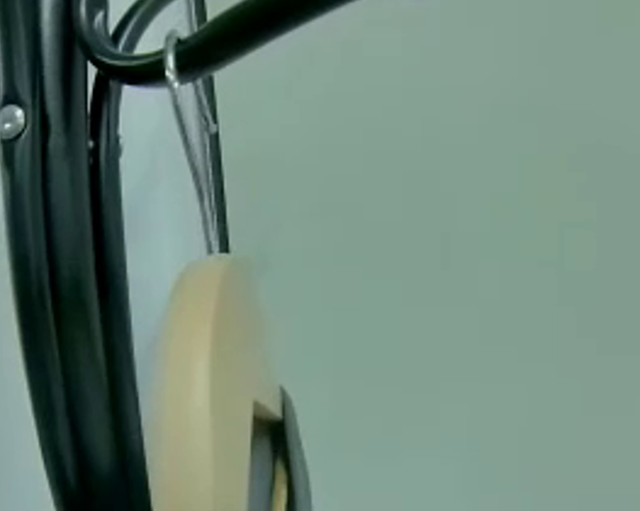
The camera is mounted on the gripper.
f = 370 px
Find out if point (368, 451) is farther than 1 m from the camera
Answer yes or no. No.
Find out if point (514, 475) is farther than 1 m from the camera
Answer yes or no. No.
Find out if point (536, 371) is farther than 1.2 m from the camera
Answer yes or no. No.
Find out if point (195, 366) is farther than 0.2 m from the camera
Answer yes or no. No.
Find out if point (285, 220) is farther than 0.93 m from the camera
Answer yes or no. No.
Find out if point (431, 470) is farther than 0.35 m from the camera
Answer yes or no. Yes.
